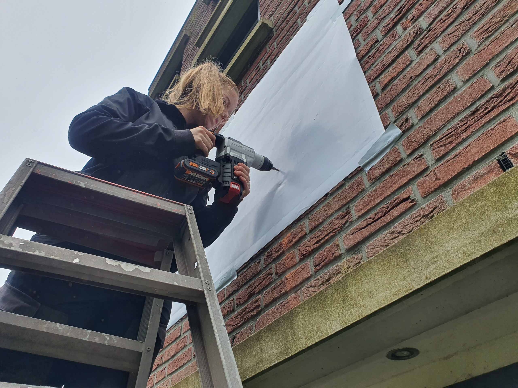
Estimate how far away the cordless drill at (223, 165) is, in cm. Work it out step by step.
Edge pixels: (173, 175), (278, 169)
True size: about 31.4 cm
Size in the image = sqrt((278 - 173)^2 + (175 - 169)^2) = 105 px
Focal length: about 390 px
Depth = focal length * true size / size in the image = 390 * 31.4 / 105 = 116.6 cm
